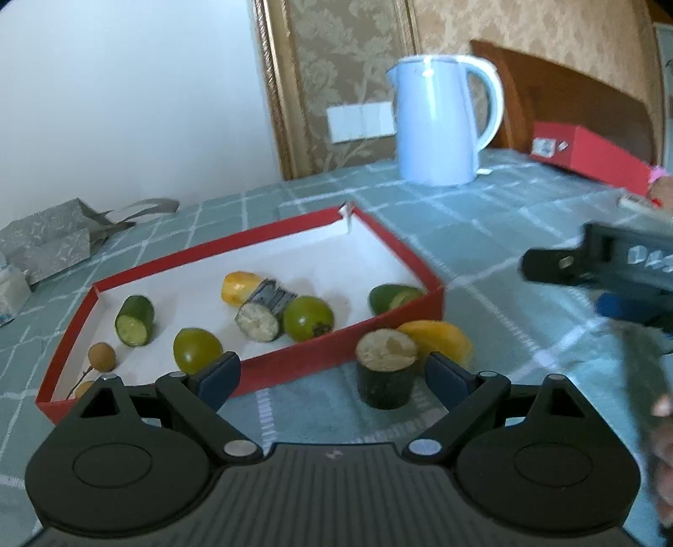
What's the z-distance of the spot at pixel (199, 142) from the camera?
In this image, the depth of the spot at pixel (199, 142) is roughly 68.6 centimetres.

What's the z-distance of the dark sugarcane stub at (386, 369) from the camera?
In this image, the depth of the dark sugarcane stub at (386, 369) is roughly 14.8 centimetres.

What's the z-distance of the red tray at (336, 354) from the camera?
In this image, the depth of the red tray at (336, 354) is roughly 19.0 centimetres.

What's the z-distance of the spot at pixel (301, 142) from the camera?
In this image, the depth of the spot at pixel (301, 142) is roughly 67.9 centimetres.

